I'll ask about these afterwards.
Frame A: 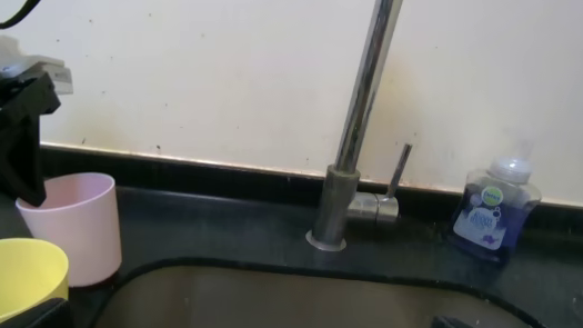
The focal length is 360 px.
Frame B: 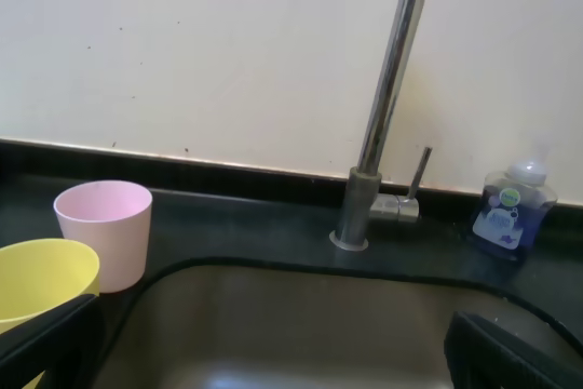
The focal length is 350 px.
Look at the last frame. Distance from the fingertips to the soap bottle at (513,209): 391 mm.
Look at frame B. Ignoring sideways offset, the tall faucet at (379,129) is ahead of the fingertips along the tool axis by 262 mm.
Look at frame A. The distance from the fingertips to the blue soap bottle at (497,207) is 390 mm.
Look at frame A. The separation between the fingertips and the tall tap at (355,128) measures 281 mm.
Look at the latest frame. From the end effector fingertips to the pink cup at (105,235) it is 212 mm.
